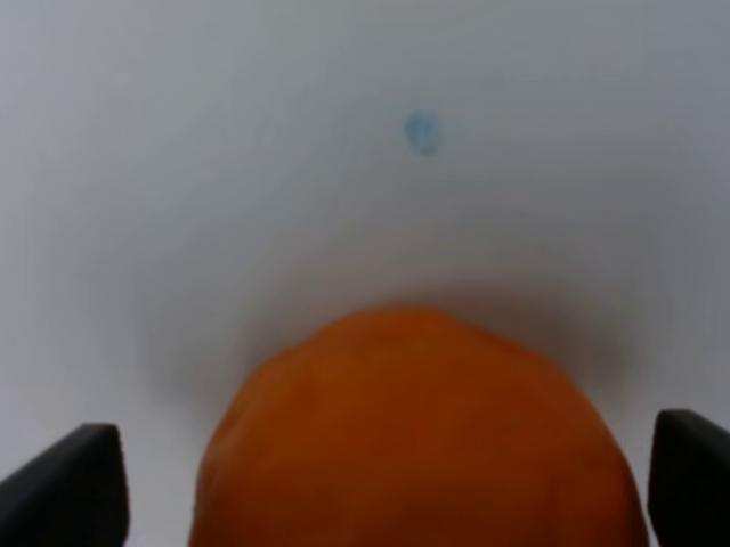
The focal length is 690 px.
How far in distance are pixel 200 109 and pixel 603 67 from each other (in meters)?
0.079

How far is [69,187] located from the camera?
0.136m

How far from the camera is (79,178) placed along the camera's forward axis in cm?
13.5

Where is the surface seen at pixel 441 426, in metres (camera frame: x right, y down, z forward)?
(0.012, 0.025, 0.114)

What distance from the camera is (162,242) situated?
0.142 meters

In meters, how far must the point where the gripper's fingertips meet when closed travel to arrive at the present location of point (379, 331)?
0.025

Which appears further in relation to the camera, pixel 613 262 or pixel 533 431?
pixel 613 262

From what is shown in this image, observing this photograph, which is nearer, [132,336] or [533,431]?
[533,431]

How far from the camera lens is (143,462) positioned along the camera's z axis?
164 millimetres

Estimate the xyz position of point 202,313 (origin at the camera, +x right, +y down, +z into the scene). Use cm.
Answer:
(-3.6, 0.8, 15.0)

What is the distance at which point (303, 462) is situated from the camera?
0.367ft

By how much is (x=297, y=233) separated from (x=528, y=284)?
2.07 inches

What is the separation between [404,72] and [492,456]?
7.3 centimetres

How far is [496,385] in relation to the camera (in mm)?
123

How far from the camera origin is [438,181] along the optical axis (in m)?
0.143

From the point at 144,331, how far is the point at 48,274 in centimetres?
2.2

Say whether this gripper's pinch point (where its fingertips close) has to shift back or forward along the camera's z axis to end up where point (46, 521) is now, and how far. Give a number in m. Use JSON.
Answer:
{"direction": "back", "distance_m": 0.026}

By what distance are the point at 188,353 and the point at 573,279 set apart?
0.087 meters

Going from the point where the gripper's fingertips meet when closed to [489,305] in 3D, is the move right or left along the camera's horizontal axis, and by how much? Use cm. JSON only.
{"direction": "right", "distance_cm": 2.5}

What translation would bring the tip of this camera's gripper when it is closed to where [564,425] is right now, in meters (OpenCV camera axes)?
(0.032, -0.004, 0.001)

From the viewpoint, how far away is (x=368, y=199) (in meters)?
0.144

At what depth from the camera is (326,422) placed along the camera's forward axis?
0.116 m

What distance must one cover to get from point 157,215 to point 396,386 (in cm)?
6.0

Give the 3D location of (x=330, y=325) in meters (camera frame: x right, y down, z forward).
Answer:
(-0.008, 0.010, 0.151)
